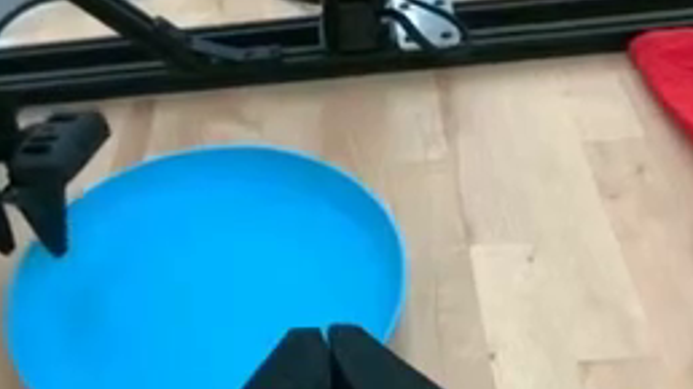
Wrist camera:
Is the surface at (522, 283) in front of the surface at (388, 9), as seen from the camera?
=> Yep.
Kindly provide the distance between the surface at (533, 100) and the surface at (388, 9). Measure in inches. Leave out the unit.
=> 5.5
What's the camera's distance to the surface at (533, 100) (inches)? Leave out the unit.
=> 26.9
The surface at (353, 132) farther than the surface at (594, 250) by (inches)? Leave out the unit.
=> 4.2
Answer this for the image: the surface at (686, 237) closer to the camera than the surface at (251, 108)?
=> Yep.
